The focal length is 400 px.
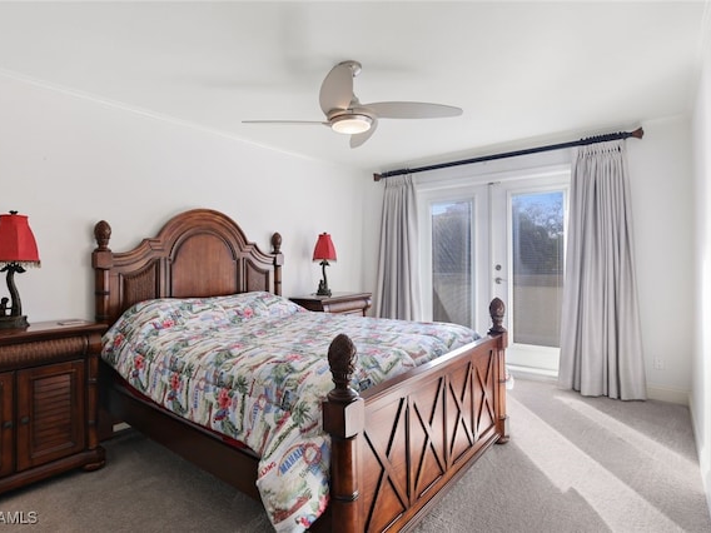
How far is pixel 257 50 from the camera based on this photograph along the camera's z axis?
7.53 ft

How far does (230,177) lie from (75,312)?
1728 mm

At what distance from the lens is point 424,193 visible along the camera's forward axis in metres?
5.04

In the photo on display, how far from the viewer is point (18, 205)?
2.56 meters

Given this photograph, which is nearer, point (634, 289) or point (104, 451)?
point (104, 451)

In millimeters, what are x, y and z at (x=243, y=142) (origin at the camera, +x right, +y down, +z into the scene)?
(-1090, -1211, 3918)

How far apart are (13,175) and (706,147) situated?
422 cm

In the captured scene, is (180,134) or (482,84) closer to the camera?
(482,84)

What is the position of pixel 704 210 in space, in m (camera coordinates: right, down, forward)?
(2.17, -0.35, 2.54)

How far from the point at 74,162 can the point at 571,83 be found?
3474 mm

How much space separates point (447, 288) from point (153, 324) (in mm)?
3320

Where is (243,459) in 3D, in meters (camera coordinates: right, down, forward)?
(-0.49, 0.85, 1.76)

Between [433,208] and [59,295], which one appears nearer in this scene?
[59,295]

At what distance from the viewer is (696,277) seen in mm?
3004

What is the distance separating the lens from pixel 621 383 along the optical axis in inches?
138

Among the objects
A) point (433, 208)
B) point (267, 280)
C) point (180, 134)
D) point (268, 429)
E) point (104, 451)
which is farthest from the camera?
point (433, 208)

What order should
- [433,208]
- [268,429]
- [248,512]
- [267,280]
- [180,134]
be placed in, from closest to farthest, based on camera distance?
[268,429] → [248,512] → [180,134] → [267,280] → [433,208]

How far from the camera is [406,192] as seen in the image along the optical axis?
494 cm

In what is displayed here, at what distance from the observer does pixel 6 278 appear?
2.32 metres

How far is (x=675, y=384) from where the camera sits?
11.3 feet

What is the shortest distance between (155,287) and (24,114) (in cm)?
140

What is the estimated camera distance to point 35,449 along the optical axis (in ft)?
7.27

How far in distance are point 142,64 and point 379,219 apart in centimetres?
327
